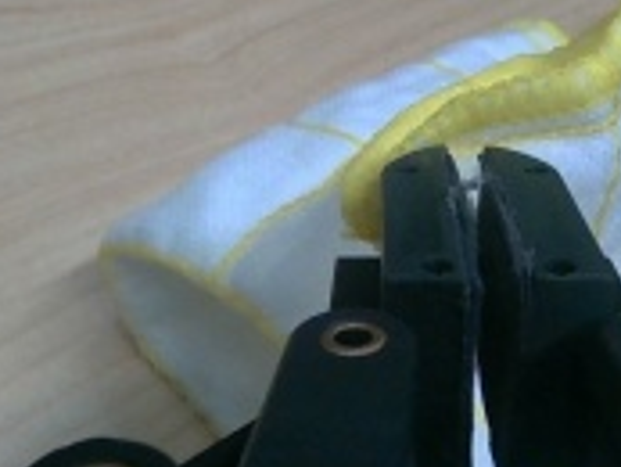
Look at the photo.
**Estimate the distance from the camera to the cloth at (245,246).**
Around 139 mm

**Say the depth of the point at (26,303).**
Around 174 mm

**farther from camera: the point at (134,278) or the point at (454,429)?**
The point at (134,278)

**Please tell me the depth of the point at (446,105) as seen from the camera.**
Around 106 mm

**Is the point at (418,48) farther from the camera than the point at (586,353)?**
Yes

